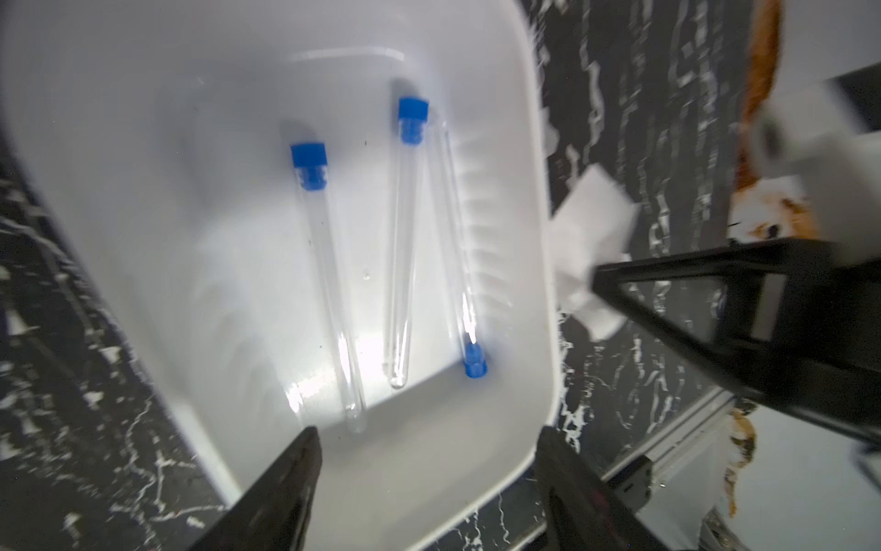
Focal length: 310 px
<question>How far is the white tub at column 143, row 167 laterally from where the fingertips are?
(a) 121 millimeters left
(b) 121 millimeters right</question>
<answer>a</answer>
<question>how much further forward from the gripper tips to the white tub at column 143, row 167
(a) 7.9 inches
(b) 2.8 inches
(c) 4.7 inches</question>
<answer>b</answer>
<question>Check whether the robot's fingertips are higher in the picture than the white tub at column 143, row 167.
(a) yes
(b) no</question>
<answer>b</answer>
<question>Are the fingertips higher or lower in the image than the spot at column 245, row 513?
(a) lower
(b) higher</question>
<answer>b</answer>
